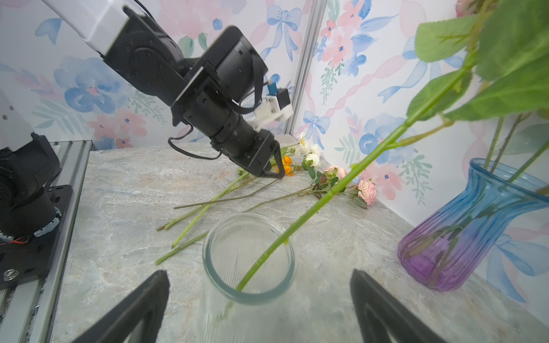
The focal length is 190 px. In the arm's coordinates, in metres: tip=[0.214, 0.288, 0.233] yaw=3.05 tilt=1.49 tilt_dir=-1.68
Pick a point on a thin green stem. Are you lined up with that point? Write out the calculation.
Thin green stem: pixel (174, 244)
Where the gripper would land if lowered straight down: (248, 311)
Gap right in the picture ≈ -0.111 m
Gap up in the picture ≈ 0.175 m
Picture right, in the arm's axes = (cos(yaw), sin(yaw)) = (cos(3.05), sin(3.05)) = (-0.996, 0.091)
Picture up, in the arm's axes = (-sin(yaw), cos(yaw)) = (-0.091, -0.996)
Move = gap right × picture right + gap up × picture up = -0.111 × (-0.996, 0.091) + 0.175 × (-0.091, -0.996) = (0.095, -0.184) m
Target = tip + move = (0.214, 0.288) + (0.095, -0.184) = (0.309, 0.104) m
Distance to move = √(0.095² + (-0.184)²) = 0.207 m
Lined up (within 0.02 m)? 0.207 ≥ 0.02, so no
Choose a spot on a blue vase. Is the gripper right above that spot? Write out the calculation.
Blue vase: pixel (445, 248)
Where the gripper would land if lowered straight down: (248, 311)
Gap right in the picture ≈ 0.368 m
Gap up in the picture ≈ 0.169 m
Picture right, in the arm's axes = (cos(yaw), sin(yaw)) = (cos(3.05), sin(3.05)) = (-0.996, 0.091)
Picture up, in the arm's axes = (-sin(yaw), cos(yaw)) = (-0.091, -0.996)
Move = gap right × picture right + gap up × picture up = 0.368 × (-0.996, 0.091) + 0.169 × (-0.091, -0.996) = (-0.382, -0.135) m
Target = tip + move = (0.214, 0.288) + (-0.382, -0.135) = (-0.168, 0.153) m
Distance to move = √((-0.382)² + (-0.135)²) = 0.405 m
Lined up (within 0.02 m)? 0.405 ≥ 0.02, so no
